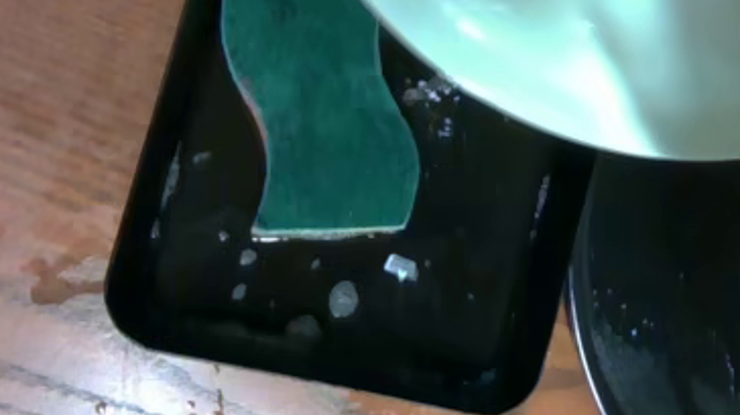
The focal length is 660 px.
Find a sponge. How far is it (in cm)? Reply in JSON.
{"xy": [297, 29], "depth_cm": 27.7}
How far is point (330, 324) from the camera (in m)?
0.313
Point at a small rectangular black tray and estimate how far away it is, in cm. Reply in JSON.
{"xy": [438, 344], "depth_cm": 32.9}
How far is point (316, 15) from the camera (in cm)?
27.8
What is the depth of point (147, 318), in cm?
29.0
